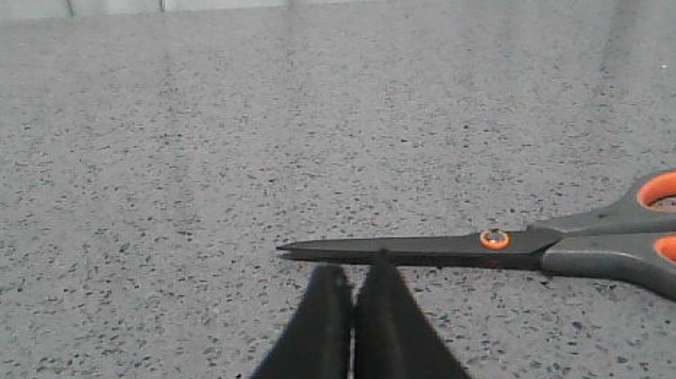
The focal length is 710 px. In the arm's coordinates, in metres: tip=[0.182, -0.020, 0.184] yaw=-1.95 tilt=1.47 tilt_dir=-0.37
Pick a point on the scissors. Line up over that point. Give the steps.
Scissors: pixel (572, 248)
Going straight down, the gripper lands: below the picture
Error right in the picture ≈ 0.076 m
Error up in the picture ≈ 0.119 m
Picture right, in the arm's axes = (cos(yaw), sin(yaw)) = (cos(-1.95), sin(-1.95)) = (-0.370, -0.929)
Picture up, in the arm's axes = (-sin(yaw), cos(yaw)) = (0.929, -0.370)
Move = error right × picture right + error up × picture up = 0.076 × (-0.370, -0.929) + 0.119 × (0.929, -0.370) = (0.082, -0.115) m
Goal = tip + move = (0.182, -0.020) + (0.082, -0.115) = (0.264, -0.135) m
Distance to move = √(0.082² + (-0.115)²) = 0.141 m
Lined up to begin with (within 0.02 m)? 0.141 ≥ 0.02, so no
